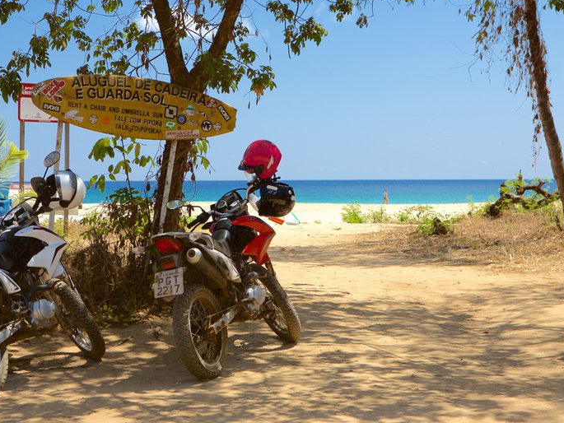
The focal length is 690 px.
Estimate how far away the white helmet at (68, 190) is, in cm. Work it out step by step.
Endpoints: (67, 169), (67, 209)
True span ≈ 31.8 cm
Span in the image = 209 - 169 = 40 px
Distance from the camera = focal length · true span / span in the image = 690 · 31.8 / 40 = 548.5 cm
